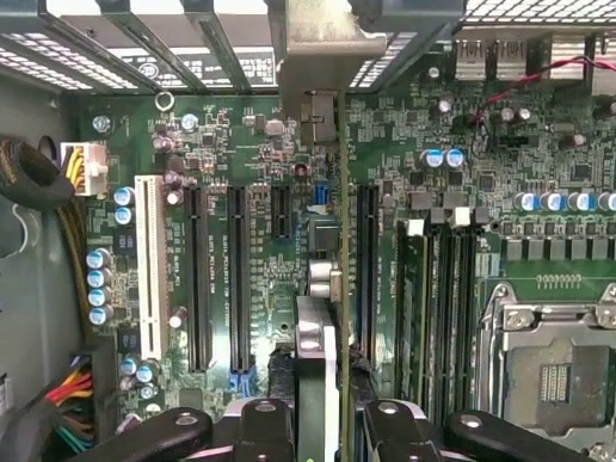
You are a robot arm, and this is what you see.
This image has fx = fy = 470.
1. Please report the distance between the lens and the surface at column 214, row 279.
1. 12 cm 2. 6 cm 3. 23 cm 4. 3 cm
3.
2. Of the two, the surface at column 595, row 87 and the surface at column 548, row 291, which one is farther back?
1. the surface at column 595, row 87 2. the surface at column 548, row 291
2.
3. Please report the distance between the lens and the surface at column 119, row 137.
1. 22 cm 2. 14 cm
1.
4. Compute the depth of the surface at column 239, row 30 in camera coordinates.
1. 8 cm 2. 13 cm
2.
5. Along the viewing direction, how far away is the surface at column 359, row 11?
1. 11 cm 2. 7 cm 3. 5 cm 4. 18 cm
1.
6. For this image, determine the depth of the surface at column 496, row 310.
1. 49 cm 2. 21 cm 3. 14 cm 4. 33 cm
2.
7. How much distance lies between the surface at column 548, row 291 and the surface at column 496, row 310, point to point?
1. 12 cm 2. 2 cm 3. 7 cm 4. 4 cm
4.
